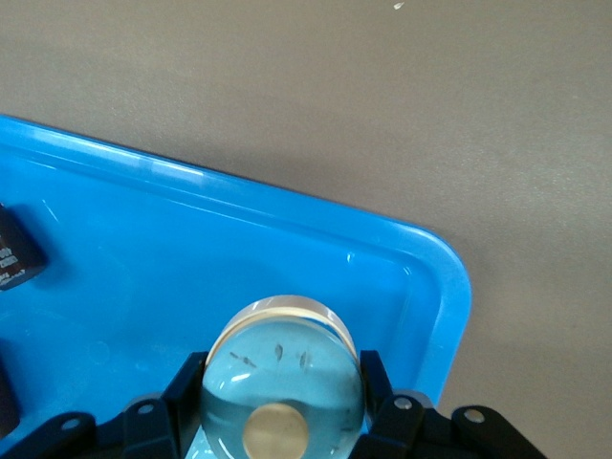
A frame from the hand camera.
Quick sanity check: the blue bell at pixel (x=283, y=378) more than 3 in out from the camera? Yes.
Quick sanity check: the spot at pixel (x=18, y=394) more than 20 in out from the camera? No.
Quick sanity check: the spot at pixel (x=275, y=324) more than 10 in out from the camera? No.
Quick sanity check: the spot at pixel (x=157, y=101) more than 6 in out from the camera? Yes.
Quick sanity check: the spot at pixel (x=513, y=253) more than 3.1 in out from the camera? Yes.
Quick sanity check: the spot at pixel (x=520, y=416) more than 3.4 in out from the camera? Yes.
